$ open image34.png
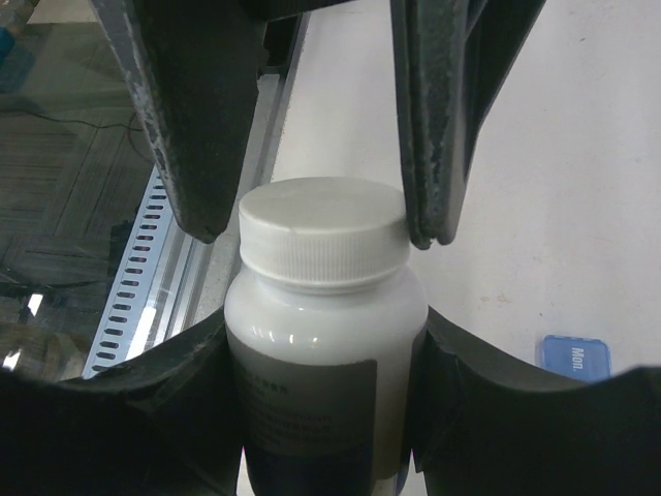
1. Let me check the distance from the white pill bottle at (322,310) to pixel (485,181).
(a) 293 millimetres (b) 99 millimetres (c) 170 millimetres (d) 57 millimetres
a
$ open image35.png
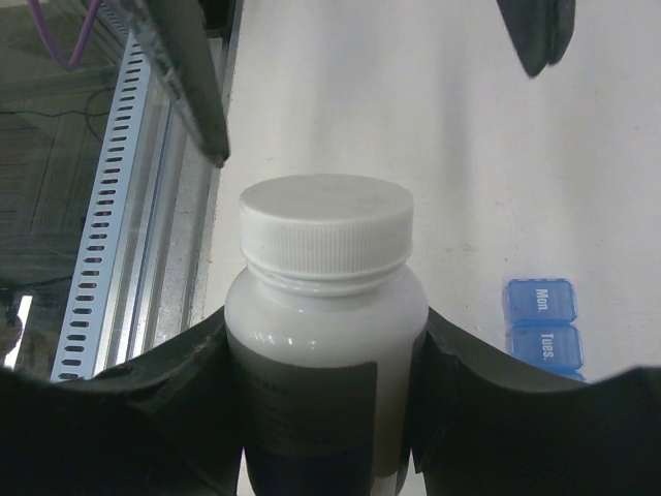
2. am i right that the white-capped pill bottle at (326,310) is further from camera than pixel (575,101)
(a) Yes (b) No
b
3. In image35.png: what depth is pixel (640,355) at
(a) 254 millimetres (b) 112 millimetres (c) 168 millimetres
a
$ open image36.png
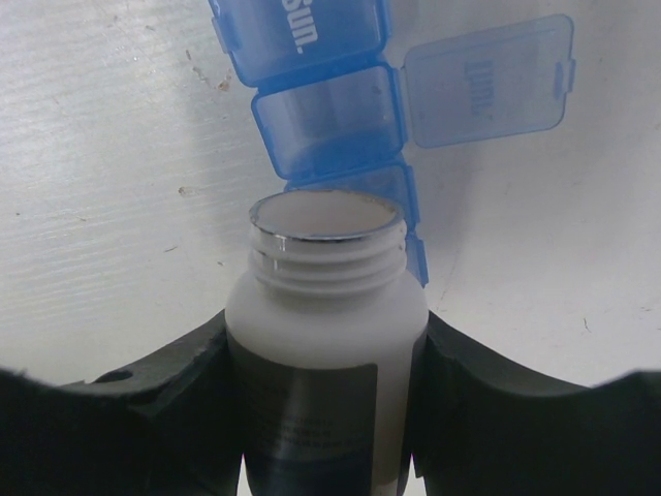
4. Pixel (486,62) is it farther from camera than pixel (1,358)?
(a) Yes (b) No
b
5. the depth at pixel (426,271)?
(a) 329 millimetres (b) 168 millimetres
b
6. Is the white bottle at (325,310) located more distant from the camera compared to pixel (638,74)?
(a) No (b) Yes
a
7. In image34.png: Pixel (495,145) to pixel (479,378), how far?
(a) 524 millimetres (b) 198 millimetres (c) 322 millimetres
c
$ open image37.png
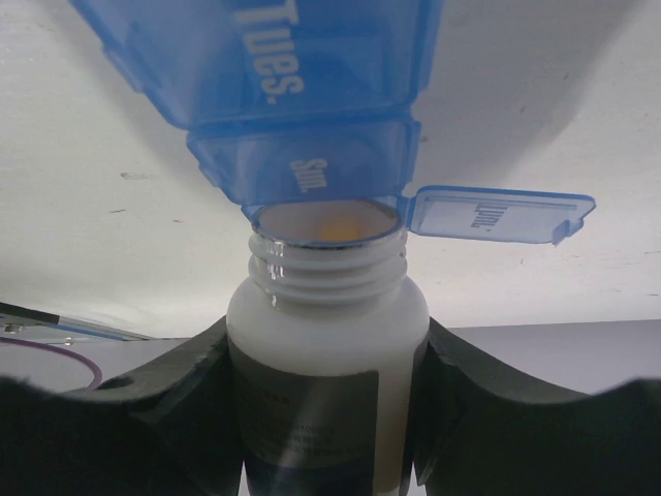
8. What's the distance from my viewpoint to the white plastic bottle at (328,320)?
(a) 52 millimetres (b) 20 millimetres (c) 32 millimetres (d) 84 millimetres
d
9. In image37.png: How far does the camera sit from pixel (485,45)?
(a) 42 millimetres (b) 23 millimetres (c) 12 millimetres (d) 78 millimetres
d
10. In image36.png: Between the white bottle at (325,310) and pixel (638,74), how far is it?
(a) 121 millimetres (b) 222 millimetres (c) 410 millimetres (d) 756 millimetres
a
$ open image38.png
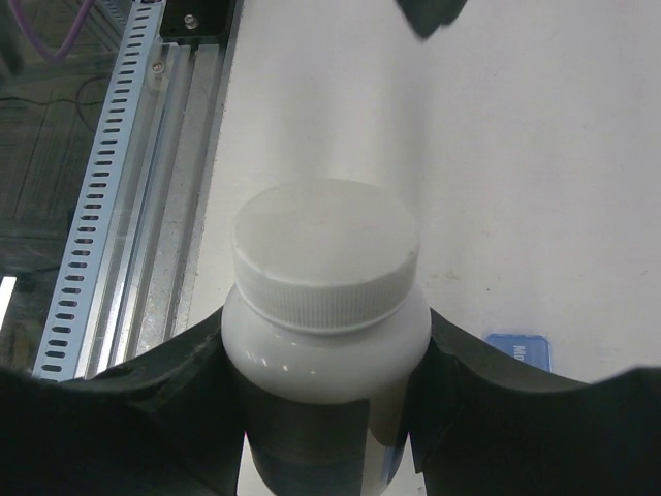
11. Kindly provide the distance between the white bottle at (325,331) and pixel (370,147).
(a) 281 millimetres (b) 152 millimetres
a
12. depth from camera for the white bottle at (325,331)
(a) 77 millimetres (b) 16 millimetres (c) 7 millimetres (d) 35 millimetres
a
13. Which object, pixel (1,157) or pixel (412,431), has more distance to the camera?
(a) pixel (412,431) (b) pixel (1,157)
b
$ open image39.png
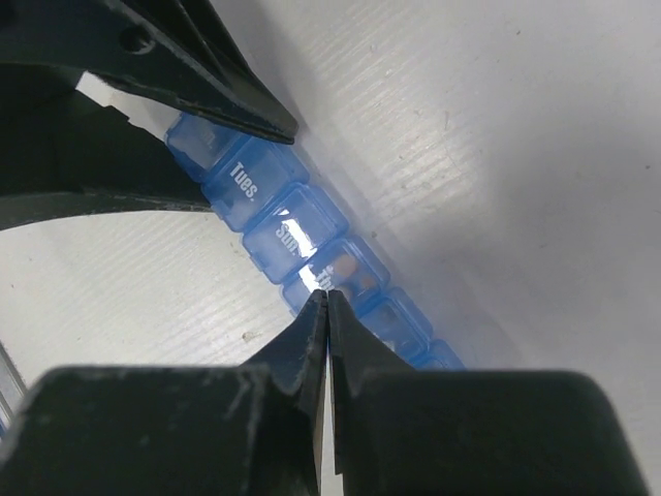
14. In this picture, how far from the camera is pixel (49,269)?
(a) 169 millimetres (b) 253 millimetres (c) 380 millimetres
b
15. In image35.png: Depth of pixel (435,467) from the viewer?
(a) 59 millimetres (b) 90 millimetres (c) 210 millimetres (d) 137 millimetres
b
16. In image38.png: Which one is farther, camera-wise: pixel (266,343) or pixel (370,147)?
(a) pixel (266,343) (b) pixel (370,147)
b
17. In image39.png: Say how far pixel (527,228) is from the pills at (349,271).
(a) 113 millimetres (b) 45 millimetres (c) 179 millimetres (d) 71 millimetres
d
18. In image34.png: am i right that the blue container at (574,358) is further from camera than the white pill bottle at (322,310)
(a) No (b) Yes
b
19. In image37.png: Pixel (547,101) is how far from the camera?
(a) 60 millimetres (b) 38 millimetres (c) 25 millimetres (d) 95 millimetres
d
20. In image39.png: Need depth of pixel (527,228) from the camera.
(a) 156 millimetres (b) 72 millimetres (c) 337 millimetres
a
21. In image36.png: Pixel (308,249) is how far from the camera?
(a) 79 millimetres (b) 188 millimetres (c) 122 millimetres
a
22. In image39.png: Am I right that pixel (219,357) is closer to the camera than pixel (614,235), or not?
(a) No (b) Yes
a
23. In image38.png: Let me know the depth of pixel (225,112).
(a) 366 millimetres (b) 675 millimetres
a
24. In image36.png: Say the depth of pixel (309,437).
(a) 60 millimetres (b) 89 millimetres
b
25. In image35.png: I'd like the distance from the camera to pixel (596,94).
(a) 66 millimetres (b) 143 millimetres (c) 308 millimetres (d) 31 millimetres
c
